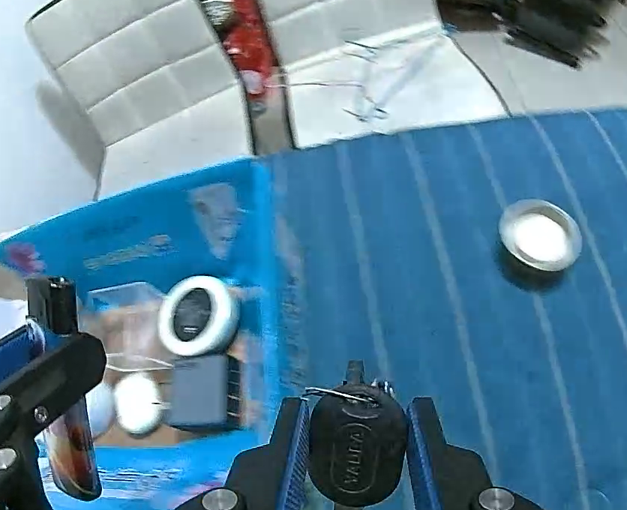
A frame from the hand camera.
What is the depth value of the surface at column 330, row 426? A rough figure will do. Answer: roughly 11 cm
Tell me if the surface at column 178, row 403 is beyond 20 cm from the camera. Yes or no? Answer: yes
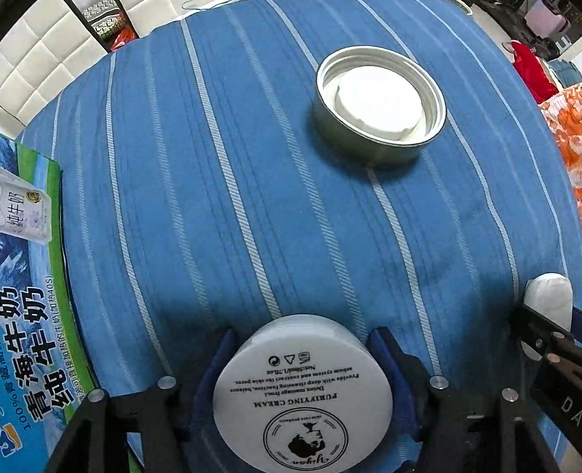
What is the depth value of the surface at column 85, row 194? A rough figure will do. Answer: roughly 13 cm
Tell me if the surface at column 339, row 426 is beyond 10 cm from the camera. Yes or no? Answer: no
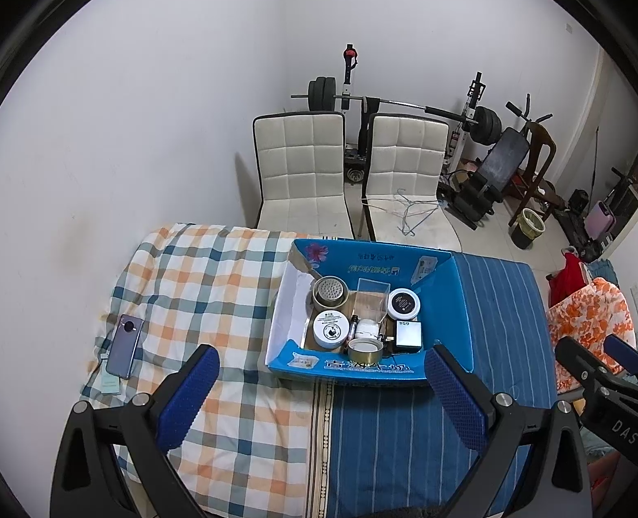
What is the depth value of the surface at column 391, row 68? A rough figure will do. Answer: roughly 152 cm
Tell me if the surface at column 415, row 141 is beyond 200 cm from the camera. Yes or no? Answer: no
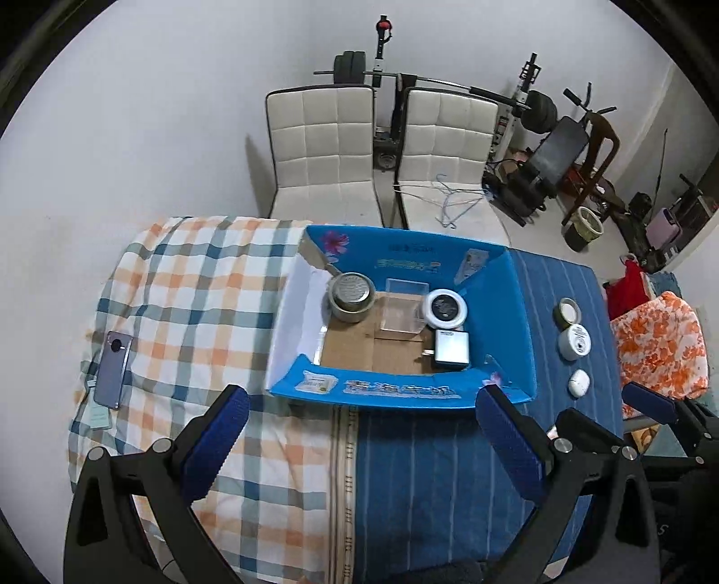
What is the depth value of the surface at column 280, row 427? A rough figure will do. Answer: roughly 37 cm
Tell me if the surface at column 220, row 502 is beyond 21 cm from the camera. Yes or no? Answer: yes
